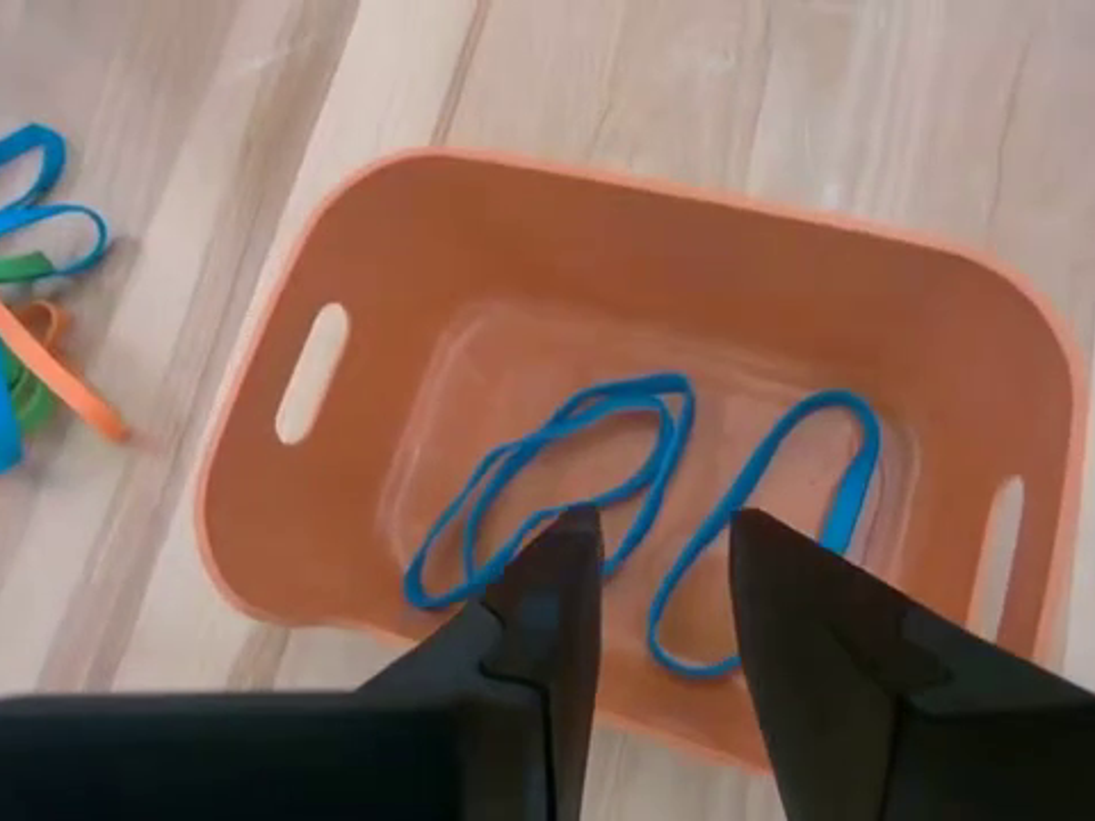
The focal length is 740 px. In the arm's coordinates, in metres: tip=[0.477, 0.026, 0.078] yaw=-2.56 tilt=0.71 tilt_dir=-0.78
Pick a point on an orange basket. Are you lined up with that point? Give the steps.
Orange basket: pixel (532, 281)
Going straight down, the gripper lands at: (695, 590)
Gap right in the image ≈ -0.038 m
Gap up in the image ≈ 0.077 m
Image right, in the arm's axes = (cos(yaw), sin(yaw)) = (cos(-2.56), sin(-2.56)) = (-0.836, -0.549)
Image up, in the arm's axes = (-sin(yaw), cos(yaw)) = (0.549, -0.836)
Move = gap right × image right + gap up × image up = -0.038 × (-0.836, -0.549) + 0.077 × (0.549, -0.836) = (0.074, -0.044) m
New position = tip + move = (0.477, 0.026) + (0.074, -0.044) = (0.551, -0.018) m
Length of the move = √(0.074² + (-0.044)²) = 0.086 m
Lined up (within 0.02 m)? 0.086 ≥ 0.02, so no
